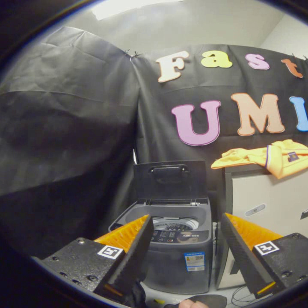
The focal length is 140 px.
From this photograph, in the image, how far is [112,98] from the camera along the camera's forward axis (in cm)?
65.9

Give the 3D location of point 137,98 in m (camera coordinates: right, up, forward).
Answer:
(-0.122, 0.407, 0.846)

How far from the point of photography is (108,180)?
0.65m

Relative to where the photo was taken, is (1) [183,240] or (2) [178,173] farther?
(2) [178,173]

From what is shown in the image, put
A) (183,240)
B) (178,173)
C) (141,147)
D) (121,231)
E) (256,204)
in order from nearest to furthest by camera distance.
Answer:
(121,231)
(256,204)
(183,240)
(178,173)
(141,147)

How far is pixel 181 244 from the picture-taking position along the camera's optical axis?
336 mm

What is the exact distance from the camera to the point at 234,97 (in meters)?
0.66

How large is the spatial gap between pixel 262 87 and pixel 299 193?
80.9cm

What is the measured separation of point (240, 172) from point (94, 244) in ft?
0.99

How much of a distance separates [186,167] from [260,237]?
0.54m

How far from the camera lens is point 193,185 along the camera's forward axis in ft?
1.93

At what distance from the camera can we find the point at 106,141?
2.090 ft

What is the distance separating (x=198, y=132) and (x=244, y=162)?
56.5 cm

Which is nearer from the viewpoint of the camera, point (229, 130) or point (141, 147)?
point (229, 130)

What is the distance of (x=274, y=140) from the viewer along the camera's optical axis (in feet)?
1.98

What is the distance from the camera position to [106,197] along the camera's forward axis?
632 millimetres

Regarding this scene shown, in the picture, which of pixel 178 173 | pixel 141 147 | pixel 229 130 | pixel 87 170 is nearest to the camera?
pixel 87 170

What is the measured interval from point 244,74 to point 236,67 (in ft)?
0.29

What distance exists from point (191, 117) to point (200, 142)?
0.18 metres

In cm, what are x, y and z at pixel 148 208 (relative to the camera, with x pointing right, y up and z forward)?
(-4.0, -29.9, 64.1)

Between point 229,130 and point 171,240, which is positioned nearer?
point 171,240

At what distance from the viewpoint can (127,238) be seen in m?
0.09

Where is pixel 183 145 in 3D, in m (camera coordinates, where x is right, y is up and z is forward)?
(0.177, 0.059, 0.841)
